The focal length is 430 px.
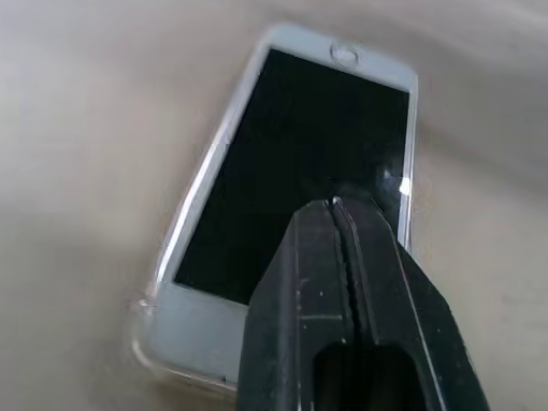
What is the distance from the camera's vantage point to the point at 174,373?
0.288 feet

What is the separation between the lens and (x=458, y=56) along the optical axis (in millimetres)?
167

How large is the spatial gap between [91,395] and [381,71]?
0.127 metres

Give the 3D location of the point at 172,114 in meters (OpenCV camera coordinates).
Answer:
(-0.030, -0.027, 0.125)

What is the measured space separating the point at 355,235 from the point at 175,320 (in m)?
0.044

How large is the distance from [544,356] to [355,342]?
7.5 centimetres

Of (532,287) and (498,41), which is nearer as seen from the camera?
(532,287)

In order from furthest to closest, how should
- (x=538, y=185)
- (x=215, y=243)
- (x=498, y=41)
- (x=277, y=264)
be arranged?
(x=498, y=41) → (x=538, y=185) → (x=215, y=243) → (x=277, y=264)

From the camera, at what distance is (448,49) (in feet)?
0.551

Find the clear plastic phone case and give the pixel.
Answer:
(147, 338)

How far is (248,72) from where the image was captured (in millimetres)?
134

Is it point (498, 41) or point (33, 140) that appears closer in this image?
point (33, 140)

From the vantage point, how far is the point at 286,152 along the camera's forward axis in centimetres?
11.9

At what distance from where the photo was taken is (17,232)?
10.3 centimetres

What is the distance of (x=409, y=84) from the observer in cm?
14.6

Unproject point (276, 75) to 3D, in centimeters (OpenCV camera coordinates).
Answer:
(0.1, -4.2, 13.4)

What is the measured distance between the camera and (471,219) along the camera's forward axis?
0.122 meters

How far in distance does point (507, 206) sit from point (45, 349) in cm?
13.0
